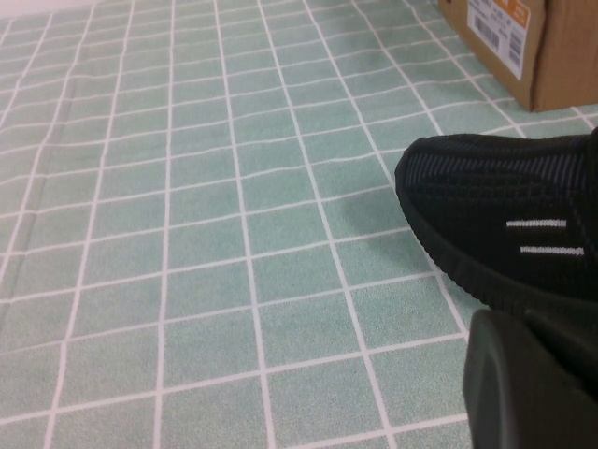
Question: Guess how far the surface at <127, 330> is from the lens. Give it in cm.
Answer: 28.4 centimeters

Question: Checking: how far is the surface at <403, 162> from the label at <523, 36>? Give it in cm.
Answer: 15.4 centimeters

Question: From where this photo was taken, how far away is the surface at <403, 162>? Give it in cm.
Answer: 30.4 centimeters

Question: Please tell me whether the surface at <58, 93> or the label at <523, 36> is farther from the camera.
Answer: the surface at <58, 93>

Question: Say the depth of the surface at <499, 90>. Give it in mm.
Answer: 425 millimeters

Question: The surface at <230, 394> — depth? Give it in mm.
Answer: 250 millimeters

